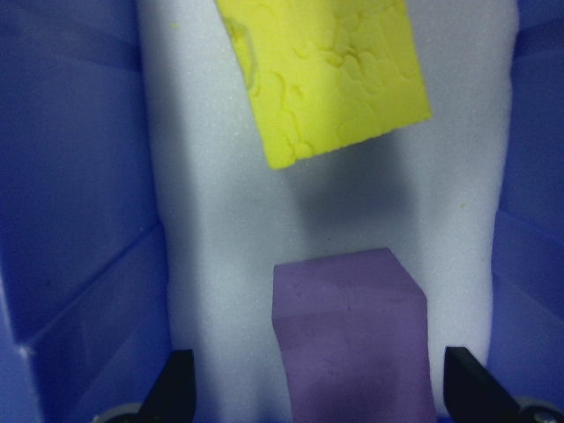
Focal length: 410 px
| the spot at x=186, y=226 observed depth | 7in |
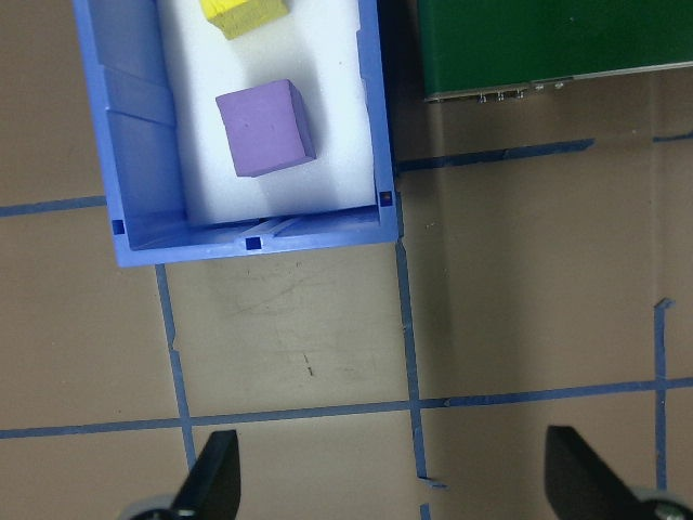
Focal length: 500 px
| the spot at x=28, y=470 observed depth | 22in |
